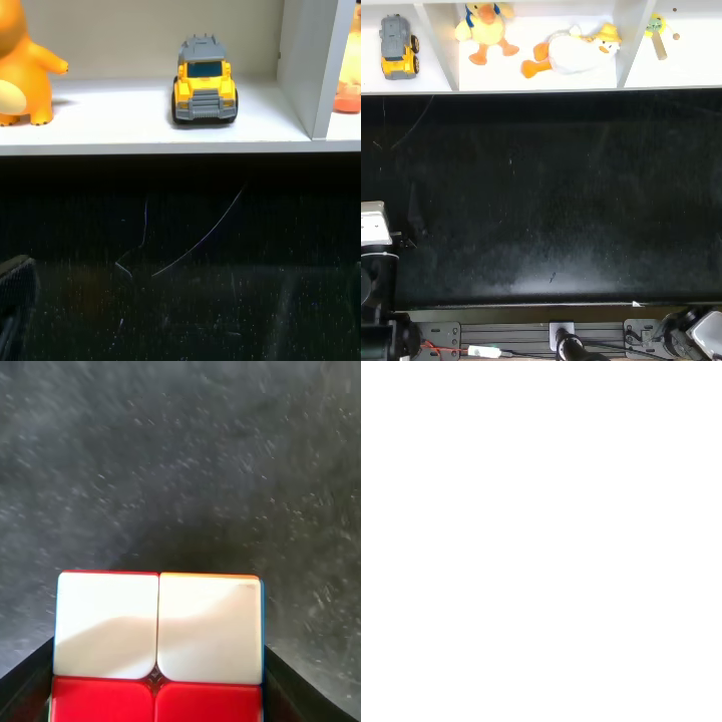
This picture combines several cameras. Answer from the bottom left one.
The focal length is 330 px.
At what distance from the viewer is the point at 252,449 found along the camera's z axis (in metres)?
0.13

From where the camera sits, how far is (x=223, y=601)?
0.268 feet

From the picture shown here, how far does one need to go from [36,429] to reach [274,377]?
99 millimetres

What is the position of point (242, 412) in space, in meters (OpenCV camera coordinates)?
(0.025, -0.051, 0.131)

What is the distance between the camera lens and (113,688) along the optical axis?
0.08 metres

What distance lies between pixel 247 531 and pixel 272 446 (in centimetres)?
3.5

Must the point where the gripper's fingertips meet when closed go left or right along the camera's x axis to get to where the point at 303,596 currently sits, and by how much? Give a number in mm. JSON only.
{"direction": "right", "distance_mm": 52}

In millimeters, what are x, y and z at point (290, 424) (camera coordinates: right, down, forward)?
(42, -46, 131)

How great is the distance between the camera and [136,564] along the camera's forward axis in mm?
127

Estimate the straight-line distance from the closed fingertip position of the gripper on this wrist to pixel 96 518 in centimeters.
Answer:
5.7

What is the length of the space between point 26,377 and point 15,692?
0.13 metres

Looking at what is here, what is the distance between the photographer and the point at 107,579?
8.2cm

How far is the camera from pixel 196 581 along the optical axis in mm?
82

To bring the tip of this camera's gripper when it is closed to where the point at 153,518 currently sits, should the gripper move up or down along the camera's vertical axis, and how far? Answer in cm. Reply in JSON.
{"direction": "up", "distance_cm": 3.9}

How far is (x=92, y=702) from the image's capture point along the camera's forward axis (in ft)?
0.25

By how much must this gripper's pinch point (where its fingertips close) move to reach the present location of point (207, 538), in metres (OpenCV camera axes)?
(0.017, -0.031, 0.030)

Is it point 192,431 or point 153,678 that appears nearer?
point 153,678

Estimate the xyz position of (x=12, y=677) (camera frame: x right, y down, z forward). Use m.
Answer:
(-0.035, 0.029, 0.066)

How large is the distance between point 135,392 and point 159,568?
0.07 m

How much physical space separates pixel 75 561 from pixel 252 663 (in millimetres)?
79

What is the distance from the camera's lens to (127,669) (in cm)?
7.8

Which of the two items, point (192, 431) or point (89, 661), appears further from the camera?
point (192, 431)

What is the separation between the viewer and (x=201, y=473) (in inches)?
5.10

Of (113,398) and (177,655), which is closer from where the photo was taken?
(177,655)

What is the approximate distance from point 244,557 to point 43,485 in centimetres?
8.5
